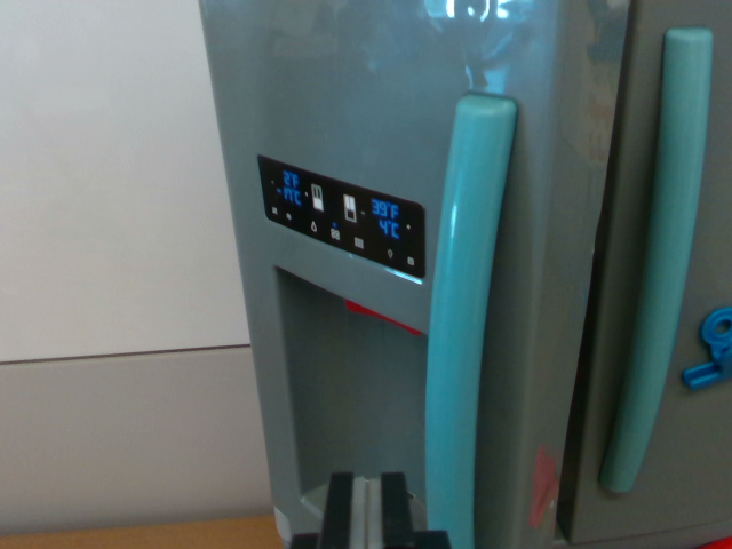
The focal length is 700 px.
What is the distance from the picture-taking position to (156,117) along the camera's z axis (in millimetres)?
583

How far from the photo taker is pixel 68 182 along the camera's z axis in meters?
0.599

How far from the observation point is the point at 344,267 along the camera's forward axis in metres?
0.274

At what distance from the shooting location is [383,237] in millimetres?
250

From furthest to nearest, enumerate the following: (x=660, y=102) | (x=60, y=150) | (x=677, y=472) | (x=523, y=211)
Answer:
(x=60, y=150) → (x=677, y=472) → (x=660, y=102) → (x=523, y=211)

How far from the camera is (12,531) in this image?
2.467ft

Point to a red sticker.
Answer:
(543, 486)

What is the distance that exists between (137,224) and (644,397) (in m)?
0.453

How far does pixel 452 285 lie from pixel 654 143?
0.145 meters

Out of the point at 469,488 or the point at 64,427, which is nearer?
the point at 469,488

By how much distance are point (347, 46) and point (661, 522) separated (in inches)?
13.99

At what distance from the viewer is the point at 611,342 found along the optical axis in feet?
1.147

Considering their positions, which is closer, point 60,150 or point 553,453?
point 553,453

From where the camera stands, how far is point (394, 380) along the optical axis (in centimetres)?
35.0

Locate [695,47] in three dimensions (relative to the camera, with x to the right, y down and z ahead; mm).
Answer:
(125, -90, 271)

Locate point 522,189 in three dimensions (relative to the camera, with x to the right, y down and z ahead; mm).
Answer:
(43, -27, 201)

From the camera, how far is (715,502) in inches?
17.13

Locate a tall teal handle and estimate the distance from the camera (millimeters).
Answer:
(469, 309), 210 millimeters

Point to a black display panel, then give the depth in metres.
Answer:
[341,215], 0.262 metres

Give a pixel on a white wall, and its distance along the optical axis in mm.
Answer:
(103, 172), 599 mm

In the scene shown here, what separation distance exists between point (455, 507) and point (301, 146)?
141 mm
